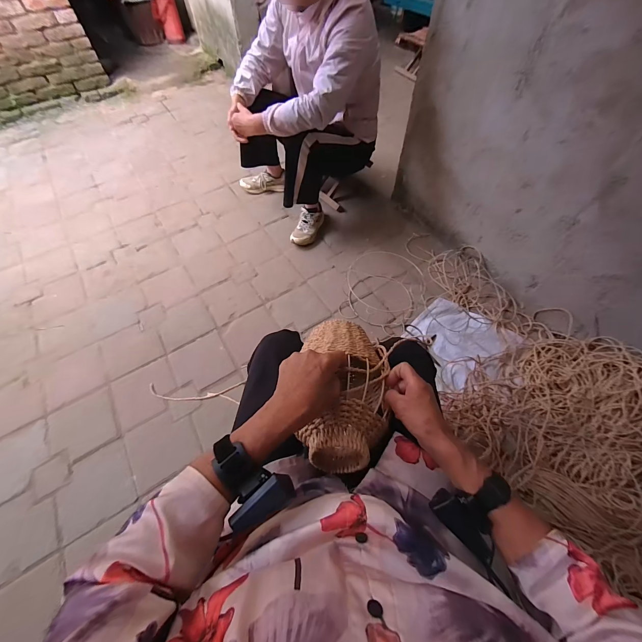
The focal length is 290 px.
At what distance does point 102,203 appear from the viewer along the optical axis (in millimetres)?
1570

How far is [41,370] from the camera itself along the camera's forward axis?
109.1 centimetres

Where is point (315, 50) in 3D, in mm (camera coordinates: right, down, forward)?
(-19, -885, 948)

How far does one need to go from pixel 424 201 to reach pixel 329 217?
0.46 metres

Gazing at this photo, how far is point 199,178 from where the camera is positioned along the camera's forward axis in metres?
1.68

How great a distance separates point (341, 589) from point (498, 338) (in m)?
1.13

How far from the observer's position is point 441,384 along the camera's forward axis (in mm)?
1021

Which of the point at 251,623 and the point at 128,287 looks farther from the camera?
the point at 128,287

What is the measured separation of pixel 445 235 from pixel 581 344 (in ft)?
2.23

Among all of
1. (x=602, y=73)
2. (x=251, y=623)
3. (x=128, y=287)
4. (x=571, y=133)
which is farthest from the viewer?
(x=128, y=287)

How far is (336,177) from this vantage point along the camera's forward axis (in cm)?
131.7

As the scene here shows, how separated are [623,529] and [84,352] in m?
1.75

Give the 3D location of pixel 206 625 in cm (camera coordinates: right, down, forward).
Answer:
(-9.1, 24.2, 23.0)

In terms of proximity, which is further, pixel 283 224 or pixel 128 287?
pixel 283 224

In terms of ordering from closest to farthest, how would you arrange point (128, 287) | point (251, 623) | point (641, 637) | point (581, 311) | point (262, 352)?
point (251, 623), point (641, 637), point (262, 352), point (581, 311), point (128, 287)

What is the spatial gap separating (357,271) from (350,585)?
1.11m

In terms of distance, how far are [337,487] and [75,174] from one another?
223.5 centimetres

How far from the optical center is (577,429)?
902mm

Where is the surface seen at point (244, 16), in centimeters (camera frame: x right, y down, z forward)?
(-50.5, -201.0, 190.8)

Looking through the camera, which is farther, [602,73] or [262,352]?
[602,73]

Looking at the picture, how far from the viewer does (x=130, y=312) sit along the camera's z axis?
1.19 metres

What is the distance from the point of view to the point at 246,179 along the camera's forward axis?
1559 mm

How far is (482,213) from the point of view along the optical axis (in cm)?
114.8
